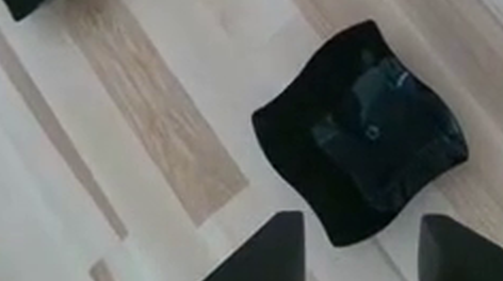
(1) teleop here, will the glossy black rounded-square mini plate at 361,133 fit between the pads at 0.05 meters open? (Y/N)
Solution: N
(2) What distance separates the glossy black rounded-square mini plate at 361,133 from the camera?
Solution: 364 millimeters
